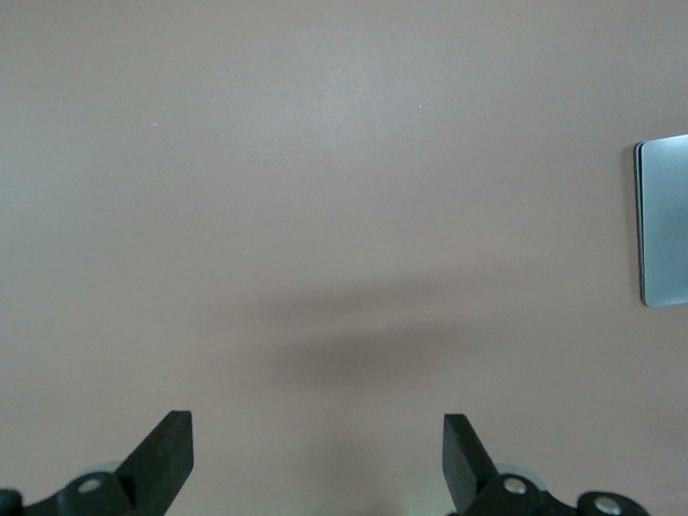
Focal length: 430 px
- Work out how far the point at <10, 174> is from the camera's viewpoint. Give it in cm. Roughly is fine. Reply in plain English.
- In camera coordinates, the point at <10, 174> has a depth of 55 cm.
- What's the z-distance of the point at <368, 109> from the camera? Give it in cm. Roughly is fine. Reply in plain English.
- Looking through the camera, the point at <368, 109> is about 52 cm away.
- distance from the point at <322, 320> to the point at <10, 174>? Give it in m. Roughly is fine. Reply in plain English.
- The point at <322, 320> and the point at <10, 174> sit about 0.45 m from each other.
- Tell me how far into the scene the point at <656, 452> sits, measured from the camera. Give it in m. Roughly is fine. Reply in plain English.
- The camera sees the point at <656, 452> at a depth of 0.58 m.
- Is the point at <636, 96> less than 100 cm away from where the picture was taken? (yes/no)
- yes
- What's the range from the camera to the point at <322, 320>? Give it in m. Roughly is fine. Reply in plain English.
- The distance between the lens and the point at <322, 320> is 0.57 m.
